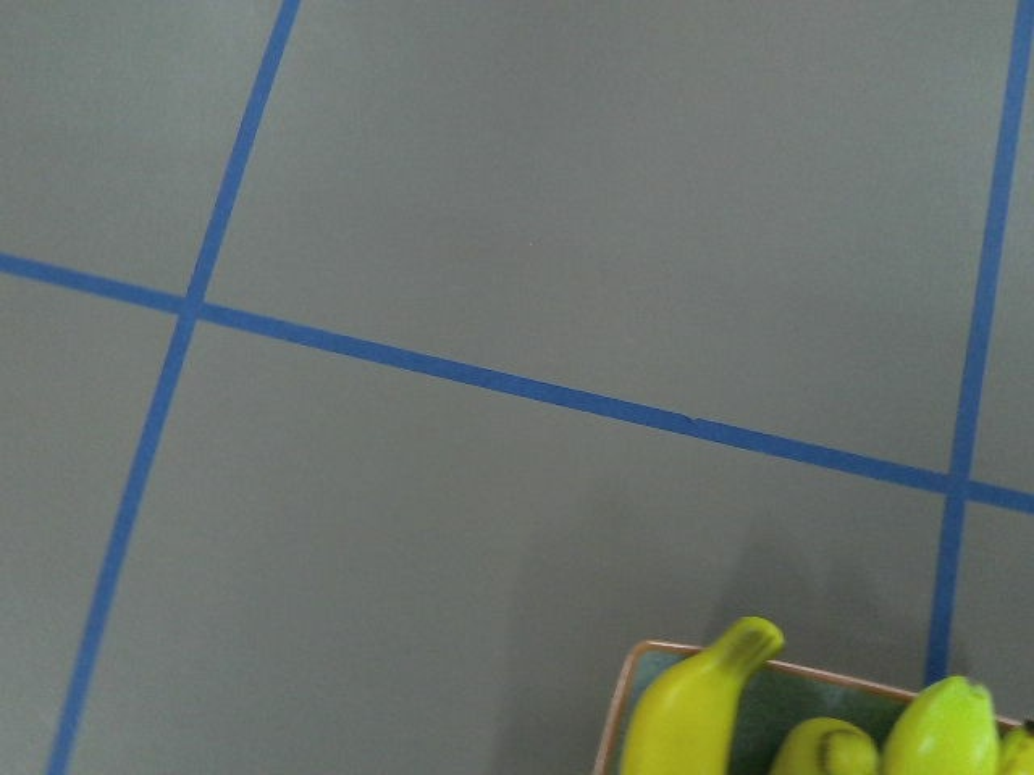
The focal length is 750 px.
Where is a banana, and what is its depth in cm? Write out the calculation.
Location: (819, 746)
Edge pixels: (781, 745), (876, 745)
Span in pixels = 876 - 781 = 95 px
Physical span ≈ 3.4 cm
Depth = focal length * physical span / span in pixels = 750 * 3.4 / 95 = 26.8 cm
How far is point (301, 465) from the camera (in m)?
0.383
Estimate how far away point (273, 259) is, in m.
0.402
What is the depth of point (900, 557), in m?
0.367
